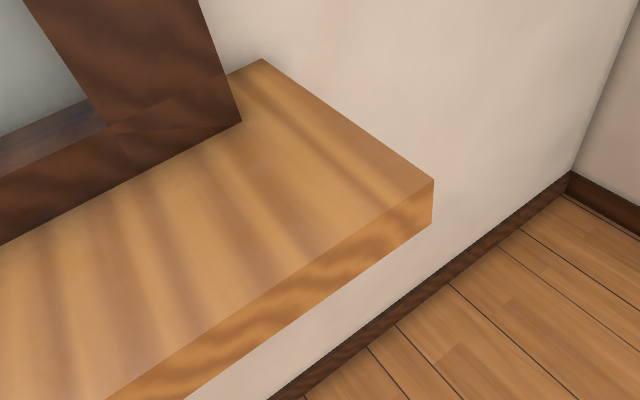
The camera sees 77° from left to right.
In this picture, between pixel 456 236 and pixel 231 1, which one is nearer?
pixel 231 1

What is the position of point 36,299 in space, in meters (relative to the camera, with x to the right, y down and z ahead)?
(-0.189, 0.066, 0.270)

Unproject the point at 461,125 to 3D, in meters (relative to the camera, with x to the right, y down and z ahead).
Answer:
(0.264, -0.139, 0.757)

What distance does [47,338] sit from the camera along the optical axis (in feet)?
0.814

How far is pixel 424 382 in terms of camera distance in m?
0.992

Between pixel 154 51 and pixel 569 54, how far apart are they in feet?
2.825

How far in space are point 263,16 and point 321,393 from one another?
90.0 centimetres

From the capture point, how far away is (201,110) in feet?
1.124

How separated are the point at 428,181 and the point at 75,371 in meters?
0.248

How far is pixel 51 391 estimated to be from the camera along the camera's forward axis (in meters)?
0.225

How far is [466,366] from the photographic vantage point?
1001mm

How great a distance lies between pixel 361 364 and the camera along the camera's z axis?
104.5 centimetres

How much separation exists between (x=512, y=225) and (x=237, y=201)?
1098mm

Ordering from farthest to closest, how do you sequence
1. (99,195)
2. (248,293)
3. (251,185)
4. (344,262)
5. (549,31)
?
(549,31) → (99,195) → (251,185) → (344,262) → (248,293)

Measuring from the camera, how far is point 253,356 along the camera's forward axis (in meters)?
0.796

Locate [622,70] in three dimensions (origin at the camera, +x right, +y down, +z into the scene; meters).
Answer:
(0.732, -0.313, 0.980)

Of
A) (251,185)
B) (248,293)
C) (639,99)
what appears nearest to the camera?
(248,293)

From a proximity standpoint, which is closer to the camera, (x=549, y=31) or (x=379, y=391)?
(x=549, y=31)

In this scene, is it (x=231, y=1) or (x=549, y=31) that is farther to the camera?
(x=549, y=31)

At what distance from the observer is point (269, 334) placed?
0.276m

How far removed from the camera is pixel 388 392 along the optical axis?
0.990m

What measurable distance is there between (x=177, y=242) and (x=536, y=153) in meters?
1.002

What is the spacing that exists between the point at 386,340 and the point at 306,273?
2.950 feet
